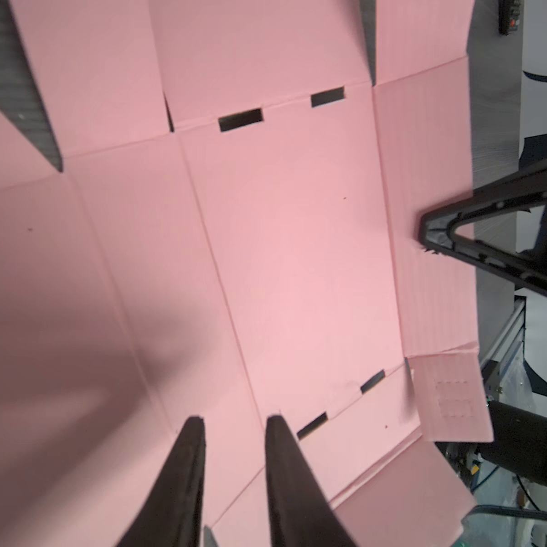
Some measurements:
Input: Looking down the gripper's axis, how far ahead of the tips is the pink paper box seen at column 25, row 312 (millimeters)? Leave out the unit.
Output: 8
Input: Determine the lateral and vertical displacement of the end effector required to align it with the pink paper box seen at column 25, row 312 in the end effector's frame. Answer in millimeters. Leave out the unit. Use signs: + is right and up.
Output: [-57, 38]
